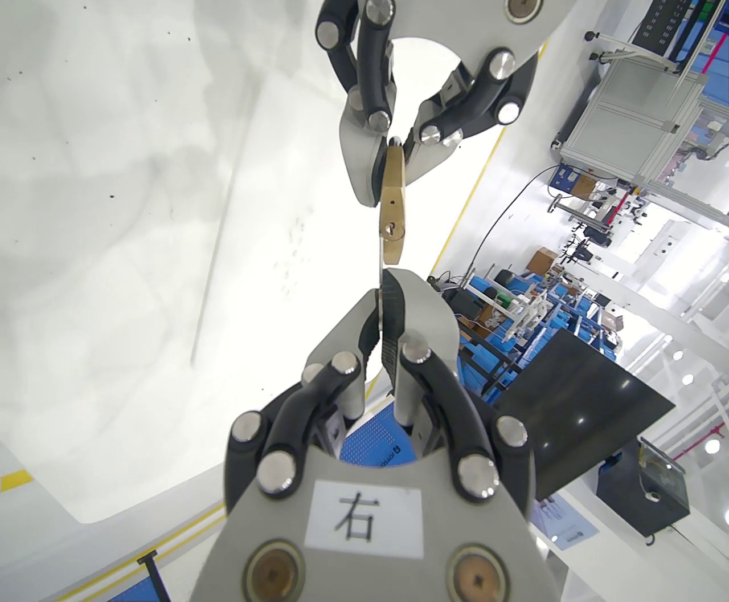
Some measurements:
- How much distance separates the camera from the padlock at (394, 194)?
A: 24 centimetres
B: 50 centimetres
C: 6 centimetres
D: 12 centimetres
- D
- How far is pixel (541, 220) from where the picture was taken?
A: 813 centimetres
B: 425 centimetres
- B
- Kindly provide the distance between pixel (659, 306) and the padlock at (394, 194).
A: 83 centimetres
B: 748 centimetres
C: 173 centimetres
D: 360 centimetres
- B
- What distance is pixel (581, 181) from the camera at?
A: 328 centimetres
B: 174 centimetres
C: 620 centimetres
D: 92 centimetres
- A
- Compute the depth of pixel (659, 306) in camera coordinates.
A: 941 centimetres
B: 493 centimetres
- B
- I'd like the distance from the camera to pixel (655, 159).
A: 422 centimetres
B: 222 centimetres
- B
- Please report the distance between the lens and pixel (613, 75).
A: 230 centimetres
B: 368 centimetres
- A
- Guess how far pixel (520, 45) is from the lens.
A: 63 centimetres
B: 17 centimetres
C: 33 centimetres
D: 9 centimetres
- D
